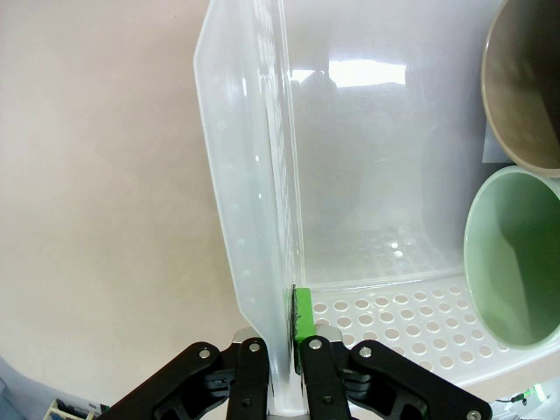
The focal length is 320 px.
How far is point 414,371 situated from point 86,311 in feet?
0.811

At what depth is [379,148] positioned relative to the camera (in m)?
0.174

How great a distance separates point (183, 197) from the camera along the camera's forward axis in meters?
0.171

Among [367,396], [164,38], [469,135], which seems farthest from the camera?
[469,135]

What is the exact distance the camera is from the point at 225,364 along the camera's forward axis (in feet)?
0.318

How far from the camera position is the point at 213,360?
9.3cm

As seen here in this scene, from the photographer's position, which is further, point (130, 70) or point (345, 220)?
point (345, 220)

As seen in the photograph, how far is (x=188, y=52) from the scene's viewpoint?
138 millimetres

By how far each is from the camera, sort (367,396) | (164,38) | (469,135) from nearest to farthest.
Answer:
(367,396) → (164,38) → (469,135)

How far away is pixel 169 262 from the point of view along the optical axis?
0.630ft

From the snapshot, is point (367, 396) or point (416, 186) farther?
point (416, 186)

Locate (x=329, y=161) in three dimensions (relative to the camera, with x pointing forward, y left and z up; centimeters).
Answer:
(17.9, -2.8, 3.0)

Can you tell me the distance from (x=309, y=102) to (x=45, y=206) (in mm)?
189

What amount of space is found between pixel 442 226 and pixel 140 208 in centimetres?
19.4

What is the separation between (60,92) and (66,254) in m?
0.117

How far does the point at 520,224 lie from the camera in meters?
0.164

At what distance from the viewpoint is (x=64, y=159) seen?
0.538 feet

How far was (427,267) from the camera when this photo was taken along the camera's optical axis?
20.1 centimetres

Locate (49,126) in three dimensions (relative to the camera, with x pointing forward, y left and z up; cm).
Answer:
(15.5, 14.3, 5.5)

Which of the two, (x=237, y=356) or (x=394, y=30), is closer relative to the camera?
(x=237, y=356)

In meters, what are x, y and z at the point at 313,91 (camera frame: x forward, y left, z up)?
(0.162, -0.018, 0.066)

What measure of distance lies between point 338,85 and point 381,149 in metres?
0.044

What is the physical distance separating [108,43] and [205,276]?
0.150 m
